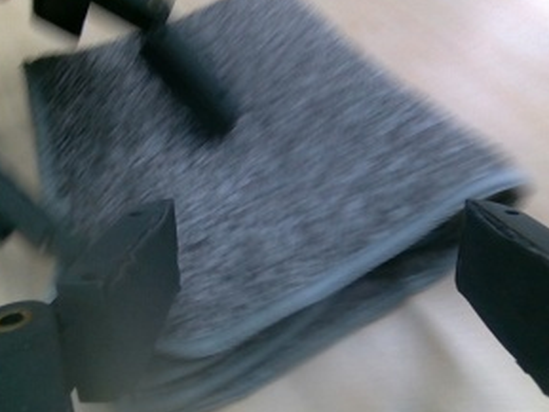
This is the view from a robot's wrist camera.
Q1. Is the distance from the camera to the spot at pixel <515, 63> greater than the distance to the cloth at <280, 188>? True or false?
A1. true

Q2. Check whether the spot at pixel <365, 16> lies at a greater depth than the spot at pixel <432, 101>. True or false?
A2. true

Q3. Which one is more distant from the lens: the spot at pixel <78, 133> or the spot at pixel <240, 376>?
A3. the spot at pixel <78, 133>

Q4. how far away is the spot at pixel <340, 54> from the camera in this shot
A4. 155 mm

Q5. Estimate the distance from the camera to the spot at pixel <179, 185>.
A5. 141 mm

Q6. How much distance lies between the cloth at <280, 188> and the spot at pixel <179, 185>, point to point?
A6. 36 mm

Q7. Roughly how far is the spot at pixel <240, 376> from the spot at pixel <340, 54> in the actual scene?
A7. 118 mm

